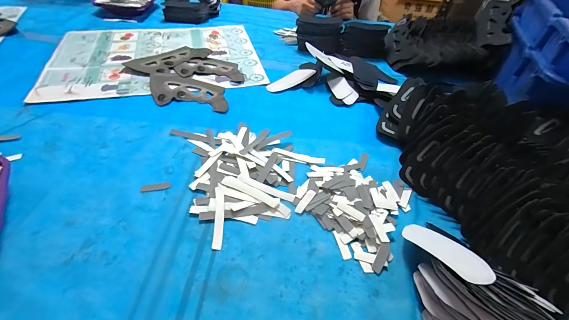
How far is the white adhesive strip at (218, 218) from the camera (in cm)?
42.1
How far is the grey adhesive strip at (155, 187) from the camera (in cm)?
45.3
